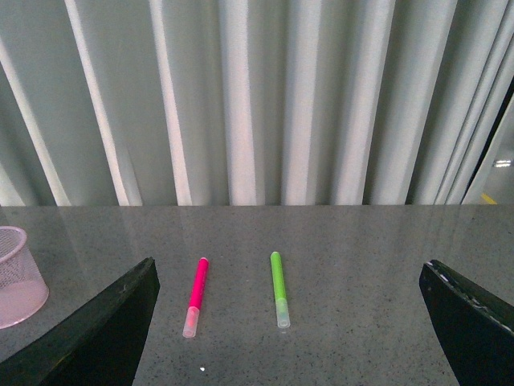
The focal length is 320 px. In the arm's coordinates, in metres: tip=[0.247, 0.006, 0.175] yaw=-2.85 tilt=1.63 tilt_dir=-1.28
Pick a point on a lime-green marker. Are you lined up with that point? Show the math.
Lime-green marker: pixel (281, 301)
Going straight down, the gripper lands: below the image
Gap right in the image ≈ 0.016 m
Gap up in the image ≈ 0.240 m
Image right, in the arm's axes = (cos(yaw), sin(yaw)) = (cos(-2.85), sin(-2.85)) = (-0.958, -0.287)
Image up, in the arm's axes = (-sin(yaw), cos(yaw)) = (0.287, -0.958)
Move = gap right · image right + gap up · image up = 0.016 · (-0.958, -0.287) + 0.240 · (0.287, -0.958) = (0.054, -0.235) m
New position = tip + move = (0.247, 0.006) + (0.054, -0.235) = (0.301, -0.229) m
Distance to move = √(0.054² + (-0.235)²) = 0.241 m
Lined up (within 0.02 m)? 0.241 ≥ 0.02, so no
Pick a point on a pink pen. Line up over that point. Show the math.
Pink pen: pixel (197, 293)
Going straight down, the gripper lands: below the image
Gap right in the image ≈ -0.100 m
Gap up in the image ≈ 0.252 m
Image right, in the arm's axes = (cos(yaw), sin(yaw)) = (cos(-2.85), sin(-2.85)) = (-0.958, -0.287)
Image up, in the arm's axes = (-sin(yaw), cos(yaw)) = (0.287, -0.958)
Move = gap right · image right + gap up · image up = -0.100 · (-0.958, -0.287) + 0.252 · (0.287, -0.958) = (0.168, -0.213) m
New position = tip + move = (0.247, 0.006) + (0.168, -0.213) = (0.415, -0.207) m
Distance to move = √(0.168² + (-0.213)²) = 0.271 m
Lined up before the move (within 0.02 m)? 0.271 ≥ 0.02, so no
